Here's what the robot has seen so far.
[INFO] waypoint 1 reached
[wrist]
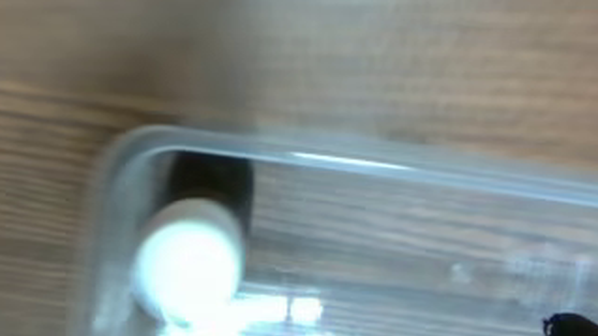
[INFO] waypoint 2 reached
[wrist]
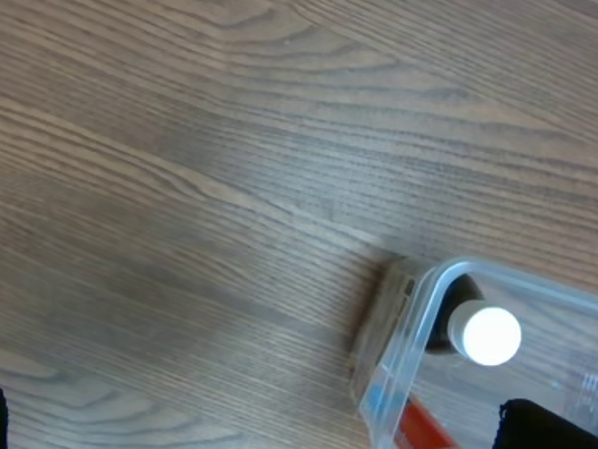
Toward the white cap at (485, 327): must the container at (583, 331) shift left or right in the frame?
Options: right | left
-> left
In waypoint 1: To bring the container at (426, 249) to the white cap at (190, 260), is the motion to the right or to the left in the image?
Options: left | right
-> left
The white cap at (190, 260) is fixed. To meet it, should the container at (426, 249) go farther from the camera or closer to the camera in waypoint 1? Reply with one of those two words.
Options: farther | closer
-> closer
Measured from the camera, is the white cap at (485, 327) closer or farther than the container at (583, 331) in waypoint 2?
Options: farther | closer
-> closer
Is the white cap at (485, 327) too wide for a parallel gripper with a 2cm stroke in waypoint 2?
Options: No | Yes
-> Yes
